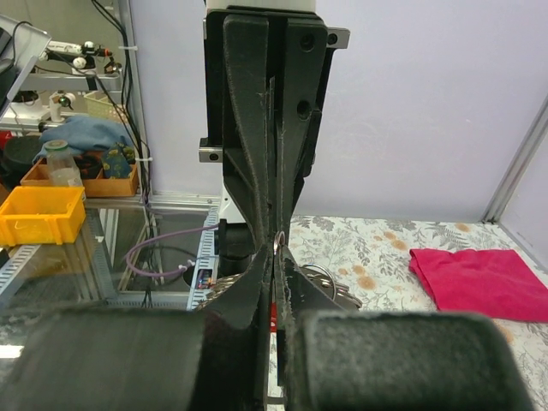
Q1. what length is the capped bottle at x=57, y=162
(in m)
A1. 0.106 metres

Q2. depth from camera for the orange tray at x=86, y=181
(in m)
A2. 0.841 metres

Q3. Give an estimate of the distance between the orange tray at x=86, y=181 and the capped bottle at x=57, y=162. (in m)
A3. 0.096 metres

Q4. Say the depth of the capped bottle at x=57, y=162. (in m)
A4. 0.754 metres

